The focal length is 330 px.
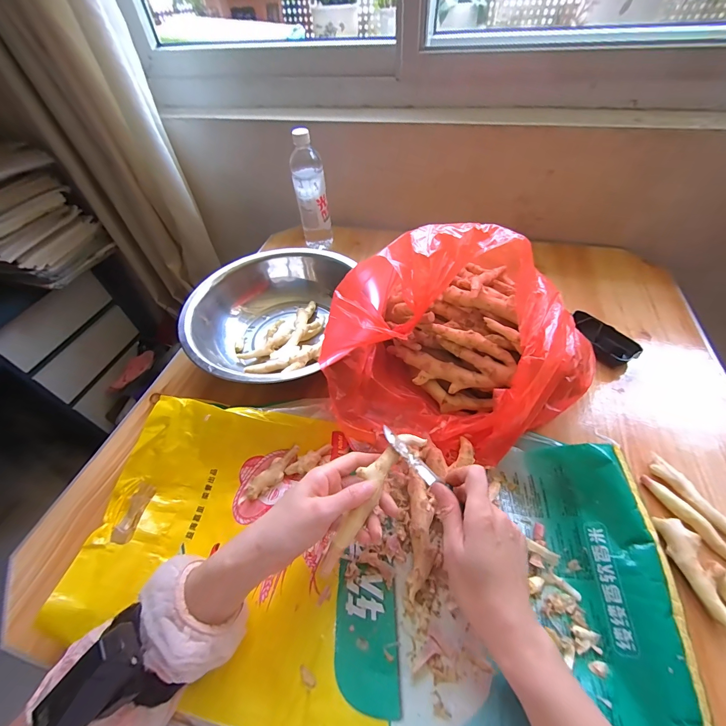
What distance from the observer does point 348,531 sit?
31.4cm

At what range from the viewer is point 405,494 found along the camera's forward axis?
395 mm

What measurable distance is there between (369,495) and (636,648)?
26.2cm

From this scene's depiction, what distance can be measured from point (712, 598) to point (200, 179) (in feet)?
3.61

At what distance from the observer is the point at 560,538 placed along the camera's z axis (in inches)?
14.06

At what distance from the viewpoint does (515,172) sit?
0.66 metres

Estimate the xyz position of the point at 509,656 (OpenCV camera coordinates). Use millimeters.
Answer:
(111, 223, 252)

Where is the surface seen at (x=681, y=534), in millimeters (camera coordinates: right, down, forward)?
(329, 177, 343)

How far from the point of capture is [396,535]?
36.9cm

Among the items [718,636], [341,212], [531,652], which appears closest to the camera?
[531,652]

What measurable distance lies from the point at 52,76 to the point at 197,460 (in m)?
0.79

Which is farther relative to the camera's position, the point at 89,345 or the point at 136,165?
the point at 89,345

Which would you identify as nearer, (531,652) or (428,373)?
(531,652)

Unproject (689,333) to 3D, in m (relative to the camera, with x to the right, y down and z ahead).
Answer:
(0.530, -0.048, 0.539)

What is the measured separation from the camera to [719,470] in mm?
400

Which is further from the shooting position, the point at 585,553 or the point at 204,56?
the point at 204,56

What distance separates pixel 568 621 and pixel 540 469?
141 mm

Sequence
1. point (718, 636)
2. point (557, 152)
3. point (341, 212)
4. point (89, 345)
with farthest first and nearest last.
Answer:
point (89, 345) > point (341, 212) > point (557, 152) > point (718, 636)

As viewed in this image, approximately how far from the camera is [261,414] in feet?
1.37

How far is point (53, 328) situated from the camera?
83.7 centimetres

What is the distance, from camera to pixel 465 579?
0.28m

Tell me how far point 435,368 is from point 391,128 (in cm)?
58.5

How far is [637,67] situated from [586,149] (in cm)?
11.7
